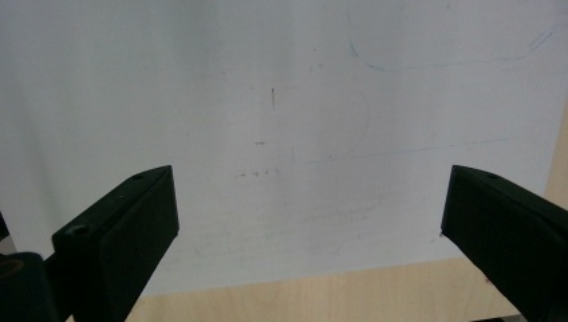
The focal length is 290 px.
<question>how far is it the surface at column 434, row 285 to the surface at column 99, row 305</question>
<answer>Approx. 353 mm</answer>
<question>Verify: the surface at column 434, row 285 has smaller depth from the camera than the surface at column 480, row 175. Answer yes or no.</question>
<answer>No</answer>
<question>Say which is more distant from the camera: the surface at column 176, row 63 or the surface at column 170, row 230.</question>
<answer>The surface at column 176, row 63</answer>
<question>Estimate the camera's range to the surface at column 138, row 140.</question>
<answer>Approx. 235 mm</answer>
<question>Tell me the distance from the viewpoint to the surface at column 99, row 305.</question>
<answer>Approx. 61 mm</answer>
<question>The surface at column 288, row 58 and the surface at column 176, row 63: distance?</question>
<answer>Approx. 86 mm</answer>
